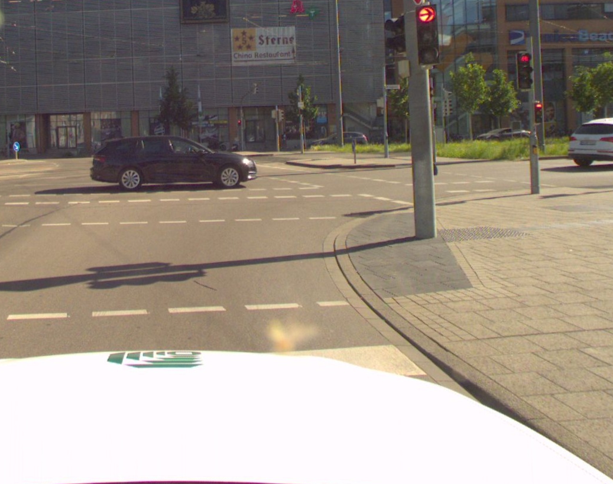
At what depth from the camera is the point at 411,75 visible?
56953 millimetres

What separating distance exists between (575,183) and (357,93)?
159 ft

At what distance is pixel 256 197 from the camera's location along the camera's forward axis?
13.7 meters

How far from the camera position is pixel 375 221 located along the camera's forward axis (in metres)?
10.4

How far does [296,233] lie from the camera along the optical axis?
30.3 ft

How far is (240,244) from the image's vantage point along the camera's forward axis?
8142 millimetres

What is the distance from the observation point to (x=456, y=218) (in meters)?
10.6

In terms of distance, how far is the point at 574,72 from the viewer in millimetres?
75116

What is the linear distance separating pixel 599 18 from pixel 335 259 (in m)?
79.5

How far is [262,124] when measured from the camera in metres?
64.7

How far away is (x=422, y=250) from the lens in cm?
787

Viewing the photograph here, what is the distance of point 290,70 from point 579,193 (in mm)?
50943

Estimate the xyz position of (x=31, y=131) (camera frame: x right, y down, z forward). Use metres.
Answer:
(-29.91, -11.30, 57.26)

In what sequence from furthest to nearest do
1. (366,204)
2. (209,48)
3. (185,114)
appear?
1. (209,48)
2. (185,114)
3. (366,204)

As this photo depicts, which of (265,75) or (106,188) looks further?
(265,75)

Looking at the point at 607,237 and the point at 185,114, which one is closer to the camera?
the point at 607,237

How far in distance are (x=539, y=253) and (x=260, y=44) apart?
5714 cm

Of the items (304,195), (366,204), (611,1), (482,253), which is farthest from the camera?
(611,1)

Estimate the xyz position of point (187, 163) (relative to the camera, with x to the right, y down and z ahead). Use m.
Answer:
(-3.15, -1.99, 15.03)

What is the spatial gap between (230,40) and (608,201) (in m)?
52.9

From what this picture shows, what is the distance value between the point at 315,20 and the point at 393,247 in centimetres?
5805

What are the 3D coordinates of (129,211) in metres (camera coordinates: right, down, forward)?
(-3.46, -0.52, 10.96)

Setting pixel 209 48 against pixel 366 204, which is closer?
pixel 366 204
